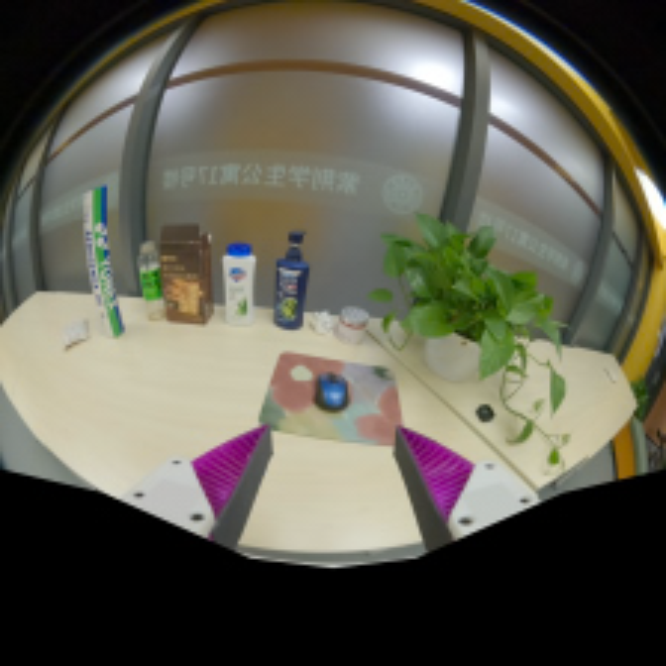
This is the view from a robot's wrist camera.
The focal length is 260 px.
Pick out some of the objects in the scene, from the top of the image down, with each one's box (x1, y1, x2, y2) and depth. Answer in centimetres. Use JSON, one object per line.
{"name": "green potted plant", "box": [381, 214, 568, 470], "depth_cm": 45.6}
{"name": "brown box", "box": [161, 223, 214, 324], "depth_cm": 49.6}
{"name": "dark blue pump bottle", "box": [274, 232, 309, 330], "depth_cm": 56.3}
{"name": "green transparent bottle", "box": [137, 241, 166, 321], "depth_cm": 49.6}
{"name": "white bottle with blue cap", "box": [223, 244, 256, 324], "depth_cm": 53.9}
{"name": "small white packet", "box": [312, 312, 333, 336], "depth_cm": 65.4}
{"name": "colorful mouse pad", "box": [259, 354, 401, 446], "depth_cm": 46.3}
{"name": "blue computer mouse", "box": [315, 372, 348, 410], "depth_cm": 45.2}
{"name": "small black round object", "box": [476, 404, 494, 422], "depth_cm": 48.0}

